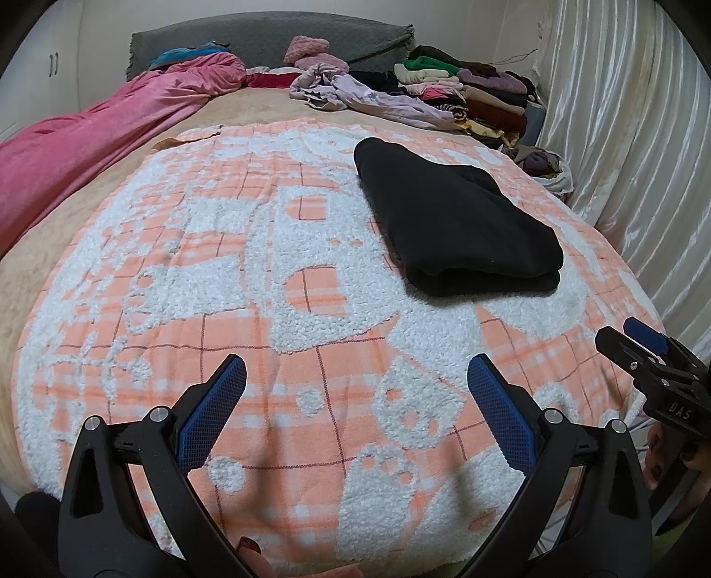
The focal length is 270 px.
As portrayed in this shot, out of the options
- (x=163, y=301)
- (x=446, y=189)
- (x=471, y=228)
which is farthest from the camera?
(x=446, y=189)

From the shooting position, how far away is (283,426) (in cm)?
13.9

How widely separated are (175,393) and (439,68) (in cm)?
202.1

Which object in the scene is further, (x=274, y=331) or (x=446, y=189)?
(x=446, y=189)

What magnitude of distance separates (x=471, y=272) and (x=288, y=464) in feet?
0.686

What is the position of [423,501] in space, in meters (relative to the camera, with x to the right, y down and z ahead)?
(0.040, 0.127, 0.118)

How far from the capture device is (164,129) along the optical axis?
0.554 m

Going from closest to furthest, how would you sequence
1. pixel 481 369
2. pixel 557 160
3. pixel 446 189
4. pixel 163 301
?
pixel 481 369
pixel 163 301
pixel 446 189
pixel 557 160

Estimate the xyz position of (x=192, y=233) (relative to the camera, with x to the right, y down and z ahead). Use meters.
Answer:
(-0.165, -0.050, 0.239)

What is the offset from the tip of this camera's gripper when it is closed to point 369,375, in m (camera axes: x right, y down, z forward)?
(0.009, 0.024, 0.039)

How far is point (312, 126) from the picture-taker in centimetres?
55.6

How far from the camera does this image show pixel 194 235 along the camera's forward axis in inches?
9.34

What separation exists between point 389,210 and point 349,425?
193 millimetres

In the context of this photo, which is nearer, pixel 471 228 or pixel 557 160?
pixel 471 228

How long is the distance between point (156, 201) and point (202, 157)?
15.8 cm

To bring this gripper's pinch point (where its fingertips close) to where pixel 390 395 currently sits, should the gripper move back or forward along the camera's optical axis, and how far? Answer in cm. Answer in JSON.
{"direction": "forward", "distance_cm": 3.3}

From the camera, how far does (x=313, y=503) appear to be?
4.42 inches

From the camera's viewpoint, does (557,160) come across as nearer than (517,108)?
Yes

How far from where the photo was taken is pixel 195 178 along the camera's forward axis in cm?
32.1

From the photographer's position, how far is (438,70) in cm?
132.7

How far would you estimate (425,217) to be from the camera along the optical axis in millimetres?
227

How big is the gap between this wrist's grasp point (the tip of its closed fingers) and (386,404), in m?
0.053

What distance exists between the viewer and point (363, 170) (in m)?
0.327

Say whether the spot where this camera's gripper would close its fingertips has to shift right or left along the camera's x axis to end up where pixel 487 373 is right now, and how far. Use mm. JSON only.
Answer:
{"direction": "right", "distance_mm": 52}

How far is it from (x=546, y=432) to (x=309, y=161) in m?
0.438

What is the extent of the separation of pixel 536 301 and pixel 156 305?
35.5 centimetres

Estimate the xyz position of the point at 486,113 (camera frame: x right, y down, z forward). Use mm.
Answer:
(886, -1151, 1433)
